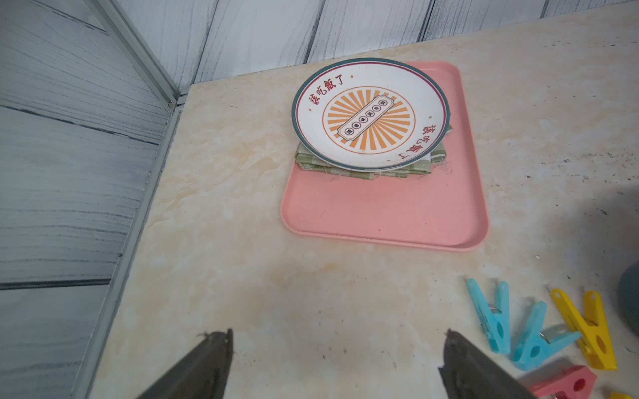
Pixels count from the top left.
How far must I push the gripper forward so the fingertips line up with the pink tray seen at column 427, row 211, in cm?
15 cm

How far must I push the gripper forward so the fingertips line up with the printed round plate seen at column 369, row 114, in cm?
26 cm

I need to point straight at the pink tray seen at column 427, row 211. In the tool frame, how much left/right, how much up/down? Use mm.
right by 108 mm; down by 23 mm

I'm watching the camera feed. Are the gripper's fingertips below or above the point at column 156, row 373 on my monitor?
above

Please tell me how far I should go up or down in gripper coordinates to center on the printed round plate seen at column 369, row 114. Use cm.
up by 6 cm

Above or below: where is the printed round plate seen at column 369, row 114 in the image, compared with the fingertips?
above

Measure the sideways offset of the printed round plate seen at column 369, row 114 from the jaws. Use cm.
right by 6 cm

